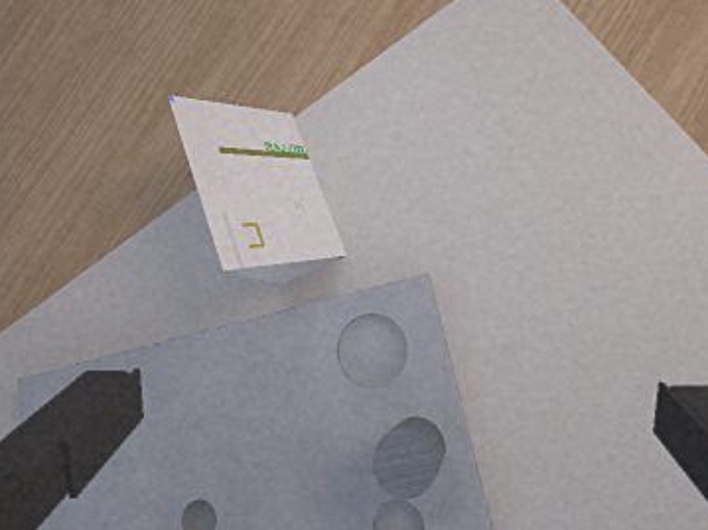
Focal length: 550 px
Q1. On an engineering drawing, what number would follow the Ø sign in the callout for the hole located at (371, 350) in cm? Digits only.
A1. 2.9

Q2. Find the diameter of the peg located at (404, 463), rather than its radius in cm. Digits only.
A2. 2.2

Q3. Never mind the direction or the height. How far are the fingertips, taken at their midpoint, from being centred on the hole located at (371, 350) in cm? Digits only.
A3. 3.0

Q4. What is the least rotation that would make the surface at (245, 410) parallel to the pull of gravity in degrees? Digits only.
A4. 90

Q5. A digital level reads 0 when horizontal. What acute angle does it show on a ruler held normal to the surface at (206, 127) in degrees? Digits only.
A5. 31

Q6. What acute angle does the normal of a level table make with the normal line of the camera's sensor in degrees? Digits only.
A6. 16

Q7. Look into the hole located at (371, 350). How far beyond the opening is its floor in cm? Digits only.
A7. 0.4

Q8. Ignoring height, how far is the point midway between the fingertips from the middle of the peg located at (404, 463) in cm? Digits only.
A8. 3.1

